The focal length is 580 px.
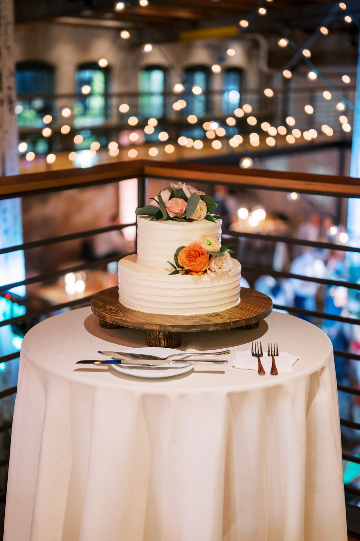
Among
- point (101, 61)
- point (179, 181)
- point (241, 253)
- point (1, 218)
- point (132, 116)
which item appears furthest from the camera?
point (132, 116)

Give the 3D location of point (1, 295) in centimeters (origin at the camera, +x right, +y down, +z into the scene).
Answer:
(-115, 16, 376)

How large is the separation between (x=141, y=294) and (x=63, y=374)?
281mm

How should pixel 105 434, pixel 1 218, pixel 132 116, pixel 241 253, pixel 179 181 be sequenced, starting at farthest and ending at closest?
pixel 132 116, pixel 241 253, pixel 1 218, pixel 179 181, pixel 105 434

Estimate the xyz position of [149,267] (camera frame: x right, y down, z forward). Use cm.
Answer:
(-8, -1, 150)

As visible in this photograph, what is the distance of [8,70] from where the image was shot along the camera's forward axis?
4.21 m

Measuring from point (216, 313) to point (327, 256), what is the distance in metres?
6.31

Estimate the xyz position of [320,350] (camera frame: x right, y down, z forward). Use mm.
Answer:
(360, 204, 1495)

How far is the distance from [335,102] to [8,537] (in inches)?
372

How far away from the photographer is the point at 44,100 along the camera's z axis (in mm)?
9508

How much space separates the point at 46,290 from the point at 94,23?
4.77m

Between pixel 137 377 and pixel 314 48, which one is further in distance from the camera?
pixel 314 48

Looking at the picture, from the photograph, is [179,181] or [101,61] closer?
[179,181]

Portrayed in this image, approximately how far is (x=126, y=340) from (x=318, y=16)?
8.76m

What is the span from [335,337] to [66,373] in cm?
526

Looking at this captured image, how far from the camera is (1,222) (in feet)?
13.1

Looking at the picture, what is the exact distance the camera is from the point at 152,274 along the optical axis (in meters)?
1.44

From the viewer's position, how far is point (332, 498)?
146 centimetres

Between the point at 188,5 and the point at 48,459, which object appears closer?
the point at 48,459

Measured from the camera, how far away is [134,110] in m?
10.8

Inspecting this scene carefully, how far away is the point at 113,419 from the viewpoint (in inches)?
49.8

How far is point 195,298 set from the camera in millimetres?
1446

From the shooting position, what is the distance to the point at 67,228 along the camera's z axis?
1051 centimetres
